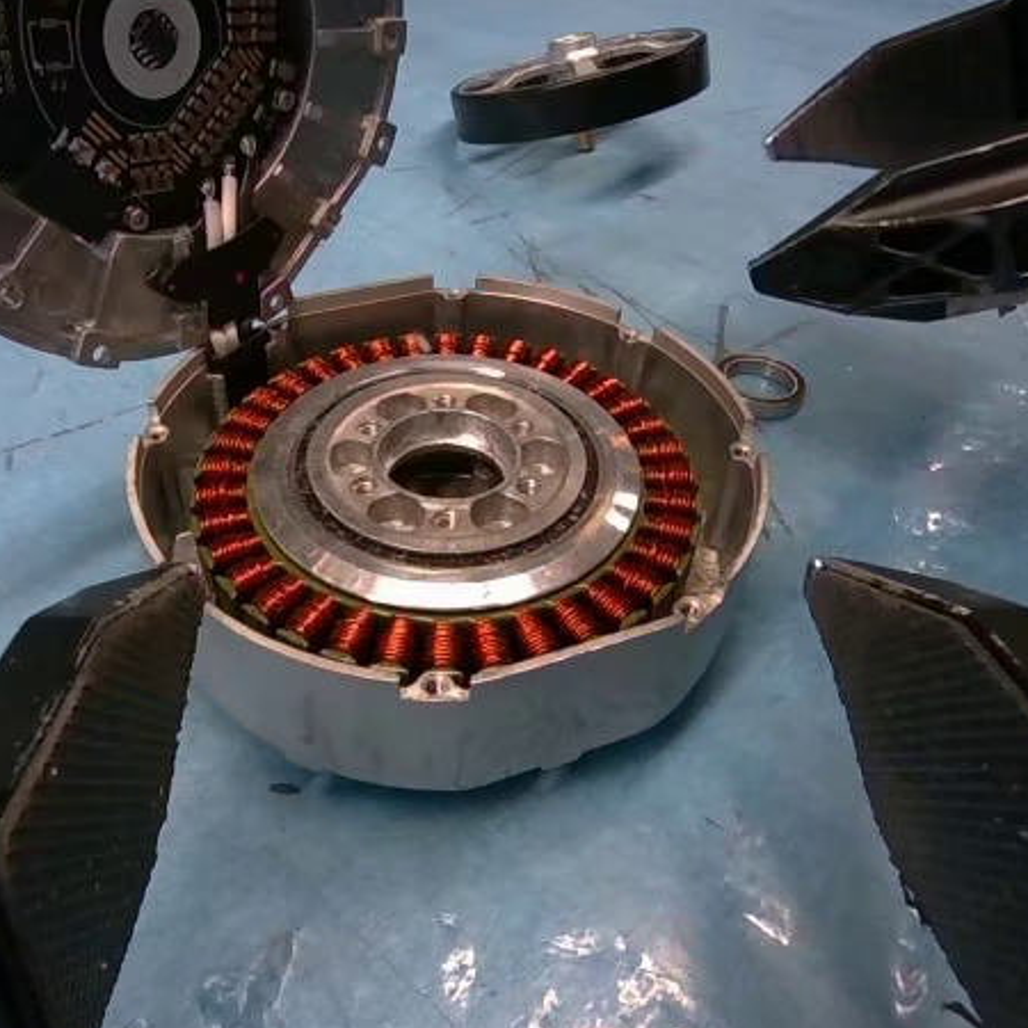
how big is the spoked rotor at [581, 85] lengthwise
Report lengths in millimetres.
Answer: I make the spoked rotor at [581, 85] about 80 millimetres.
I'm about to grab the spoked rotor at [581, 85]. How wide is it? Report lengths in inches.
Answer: Probably around 1.4 inches.
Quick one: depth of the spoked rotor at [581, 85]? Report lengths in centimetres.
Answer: Its depth is about 26.2 centimetres.
